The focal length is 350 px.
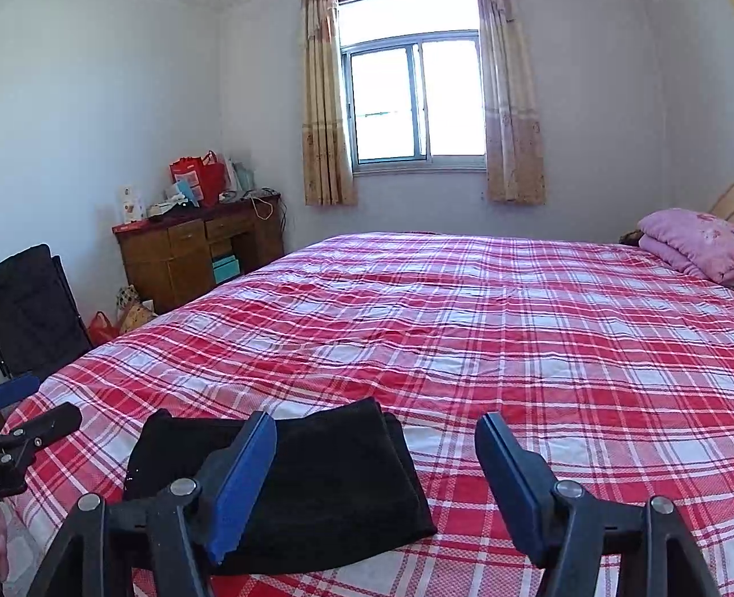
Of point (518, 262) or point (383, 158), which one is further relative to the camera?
point (383, 158)

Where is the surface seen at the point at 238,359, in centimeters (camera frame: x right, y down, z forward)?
(-21.5, 9.9, 55.1)

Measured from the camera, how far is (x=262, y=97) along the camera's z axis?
7.988 ft

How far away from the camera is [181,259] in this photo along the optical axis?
180.1 cm

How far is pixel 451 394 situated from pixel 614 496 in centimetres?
24.5

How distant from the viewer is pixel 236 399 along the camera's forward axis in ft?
1.45

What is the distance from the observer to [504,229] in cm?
215.2

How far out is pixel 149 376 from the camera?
48.3 centimetres

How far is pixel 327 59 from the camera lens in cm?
210.1

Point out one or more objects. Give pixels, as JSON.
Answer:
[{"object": "black chair", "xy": [28, 312]}]

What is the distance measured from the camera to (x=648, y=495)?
211 millimetres

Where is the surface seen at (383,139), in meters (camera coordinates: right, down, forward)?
(0.113, -1.160, 2.364)

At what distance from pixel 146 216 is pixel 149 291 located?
1.560ft

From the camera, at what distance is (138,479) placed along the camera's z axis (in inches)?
10.02

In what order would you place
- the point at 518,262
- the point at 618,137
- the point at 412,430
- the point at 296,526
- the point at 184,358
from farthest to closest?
the point at 618,137, the point at 518,262, the point at 184,358, the point at 412,430, the point at 296,526

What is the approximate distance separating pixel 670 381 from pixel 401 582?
0.47 meters

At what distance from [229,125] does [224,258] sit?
1.29 meters

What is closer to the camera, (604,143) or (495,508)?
(495,508)
